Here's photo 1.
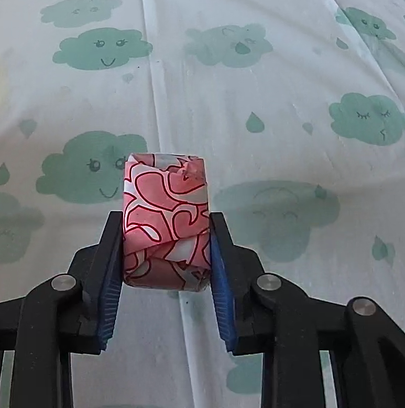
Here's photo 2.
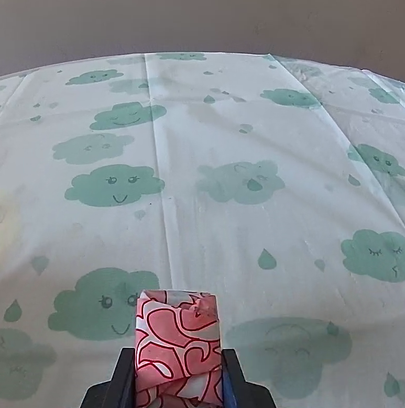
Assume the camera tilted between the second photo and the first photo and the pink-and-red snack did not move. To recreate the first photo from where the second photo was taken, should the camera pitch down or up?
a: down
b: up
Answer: a: down
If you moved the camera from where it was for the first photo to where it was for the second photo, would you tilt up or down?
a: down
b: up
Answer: b: up
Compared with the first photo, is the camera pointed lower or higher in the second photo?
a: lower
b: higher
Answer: b: higher
